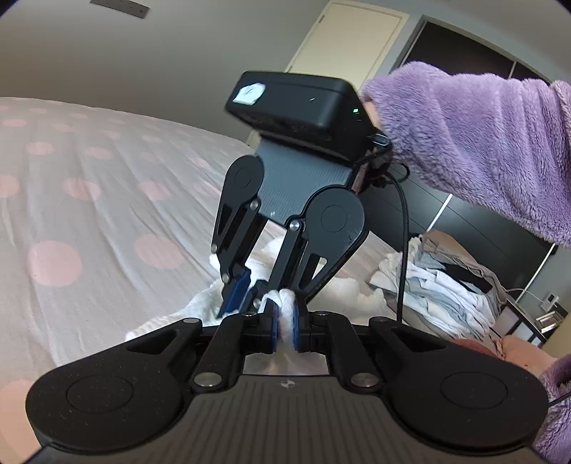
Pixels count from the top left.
depth of point (329,52) = 201 cm
point (141,37)–point (311,173) distance = 189 cm
viewer distance to point (332,329) = 10 cm
point (133,198) z distance from camera = 41 cm
proximity winner point (311,173) vs point (141,37) = point (311,173)
closer: point (339,212) or point (210,461) = point (210,461)
